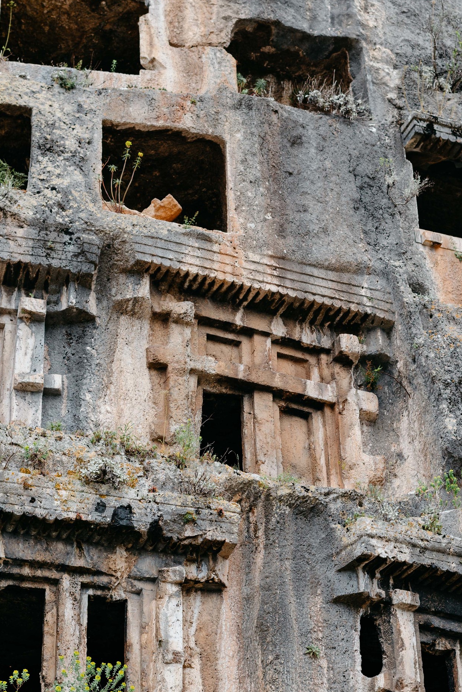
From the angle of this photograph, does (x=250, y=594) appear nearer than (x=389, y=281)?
Yes

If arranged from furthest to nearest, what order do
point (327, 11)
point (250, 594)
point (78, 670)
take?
point (327, 11) → point (250, 594) → point (78, 670)

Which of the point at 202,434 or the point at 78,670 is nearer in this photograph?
the point at 78,670

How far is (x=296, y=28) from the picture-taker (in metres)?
20.2

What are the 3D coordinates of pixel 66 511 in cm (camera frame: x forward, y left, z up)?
(1327, 151, -152)

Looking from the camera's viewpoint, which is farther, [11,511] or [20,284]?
[20,284]

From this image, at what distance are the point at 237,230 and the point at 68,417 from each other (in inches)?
134

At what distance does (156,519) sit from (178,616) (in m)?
0.93

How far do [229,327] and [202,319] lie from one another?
1.26 ft

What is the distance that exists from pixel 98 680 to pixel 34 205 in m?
7.48

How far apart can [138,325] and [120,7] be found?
5369 millimetres

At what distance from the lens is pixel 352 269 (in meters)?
18.3

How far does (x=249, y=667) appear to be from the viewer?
553 inches

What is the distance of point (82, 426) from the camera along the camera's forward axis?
53.3 feet

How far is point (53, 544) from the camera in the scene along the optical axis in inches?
528

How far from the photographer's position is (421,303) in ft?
60.0

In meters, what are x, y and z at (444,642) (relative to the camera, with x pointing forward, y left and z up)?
(14.84, -2.19, -3.06)

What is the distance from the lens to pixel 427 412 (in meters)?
17.5

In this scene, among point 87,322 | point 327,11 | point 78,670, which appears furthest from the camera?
point 327,11

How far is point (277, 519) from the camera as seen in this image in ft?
48.7

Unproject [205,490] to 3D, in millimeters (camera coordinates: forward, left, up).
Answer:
(14475, 254, -1450)

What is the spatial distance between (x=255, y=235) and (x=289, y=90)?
334 centimetres

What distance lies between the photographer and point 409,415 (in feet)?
58.4
